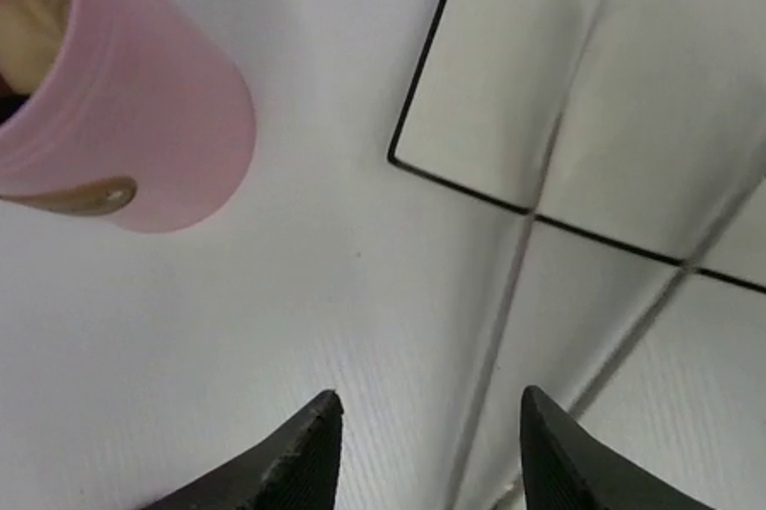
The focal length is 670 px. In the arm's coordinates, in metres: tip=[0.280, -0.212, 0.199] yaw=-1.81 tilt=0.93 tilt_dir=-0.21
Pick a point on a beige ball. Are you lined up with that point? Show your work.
Beige ball: at (29, 17)
Spot straight below the gripper: (447, 375)
Offset right in the image ≈ -0.166 m
Offset up in the image ≈ 0.148 m
Image right, in the arm's axes = (cos(yaw), sin(yaw)) = (cos(-1.81), sin(-1.81)) = (-0.237, -0.972)
Image up, in the arm's axes = (-sin(yaw), cos(yaw)) = (0.972, -0.237)
Move = offset right · image right + offset up · image up = -0.166 · (-0.237, -0.972) + 0.148 · (0.972, -0.237) = (0.183, 0.126) m
New position = tip + move = (0.280, -0.212) + (0.183, 0.126) = (0.463, -0.086) m
Distance to move = √(0.183² + 0.126²) = 0.222 m
Lined up (within 0.02 m)? 0.222 ≥ 0.02, so no
